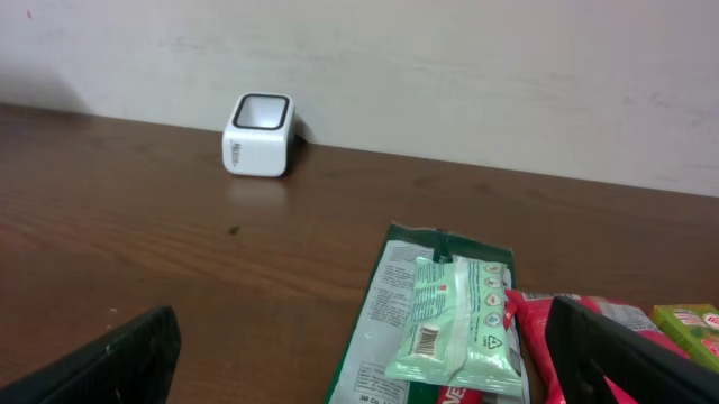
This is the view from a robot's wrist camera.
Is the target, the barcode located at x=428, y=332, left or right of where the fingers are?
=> Right, that's it.
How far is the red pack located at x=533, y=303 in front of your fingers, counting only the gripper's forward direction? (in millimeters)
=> That'd be 171 mm.
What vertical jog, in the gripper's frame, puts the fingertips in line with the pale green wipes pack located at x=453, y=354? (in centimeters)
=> For the arm to point straight at the pale green wipes pack located at x=453, y=354, its up/down shift in the gripper's frame is 12.5 cm down.
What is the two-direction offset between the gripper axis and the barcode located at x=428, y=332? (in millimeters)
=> The in-plane displacement from the gripper axis to the barcode located at x=428, y=332 amounts to 52 mm right and 127 mm down.
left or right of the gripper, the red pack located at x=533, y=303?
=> right
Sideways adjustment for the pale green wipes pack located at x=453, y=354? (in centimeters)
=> Roughly 6.5 cm right for the pale green wipes pack located at x=453, y=354.
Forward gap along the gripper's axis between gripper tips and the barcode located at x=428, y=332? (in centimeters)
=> Still 13.0 cm.
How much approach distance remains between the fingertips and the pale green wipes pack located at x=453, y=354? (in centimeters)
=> Roughly 10.9 cm.
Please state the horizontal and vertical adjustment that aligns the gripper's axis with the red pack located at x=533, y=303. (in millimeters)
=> In gripper coordinates, pointing the fingers straight at the red pack located at x=533, y=303 calls for a shift of 148 mm right and 134 mm down.
